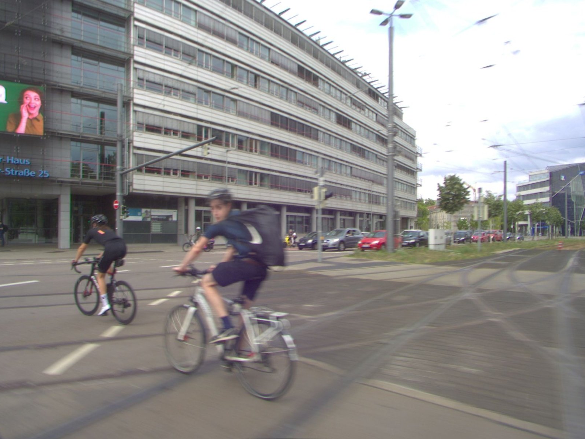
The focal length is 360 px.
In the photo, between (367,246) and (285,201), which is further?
(285,201)

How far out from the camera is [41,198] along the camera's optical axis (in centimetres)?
2968

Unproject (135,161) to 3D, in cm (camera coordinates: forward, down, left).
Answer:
(2834, -441, 1247)

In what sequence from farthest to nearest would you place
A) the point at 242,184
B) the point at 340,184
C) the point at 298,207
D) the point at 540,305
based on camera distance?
the point at 340,184 > the point at 298,207 > the point at 242,184 > the point at 540,305

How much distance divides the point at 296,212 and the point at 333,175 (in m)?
8.36

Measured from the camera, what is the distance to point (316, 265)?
14999 mm

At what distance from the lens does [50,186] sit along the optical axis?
25.8 m

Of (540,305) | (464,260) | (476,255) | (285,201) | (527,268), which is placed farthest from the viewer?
(285,201)

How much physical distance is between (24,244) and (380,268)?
2834 cm

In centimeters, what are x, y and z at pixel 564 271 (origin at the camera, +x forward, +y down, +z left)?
(1471, 203, -1099)

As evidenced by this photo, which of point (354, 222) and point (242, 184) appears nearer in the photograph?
point (242, 184)

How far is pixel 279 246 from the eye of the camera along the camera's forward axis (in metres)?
3.03

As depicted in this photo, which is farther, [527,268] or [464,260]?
[464,260]

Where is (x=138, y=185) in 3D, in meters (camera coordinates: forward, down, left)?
(28.24, -2.60, 12.20)

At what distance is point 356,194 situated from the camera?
53975 mm

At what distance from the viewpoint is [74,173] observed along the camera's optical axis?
2565 cm

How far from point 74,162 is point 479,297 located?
2691 centimetres

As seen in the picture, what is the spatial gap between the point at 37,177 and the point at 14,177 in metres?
1.60

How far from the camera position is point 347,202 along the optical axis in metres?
51.4

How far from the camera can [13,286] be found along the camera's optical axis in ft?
30.1

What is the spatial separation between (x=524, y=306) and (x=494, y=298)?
840 mm

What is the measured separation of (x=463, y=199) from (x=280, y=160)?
18973mm

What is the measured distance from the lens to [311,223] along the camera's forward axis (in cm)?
4576
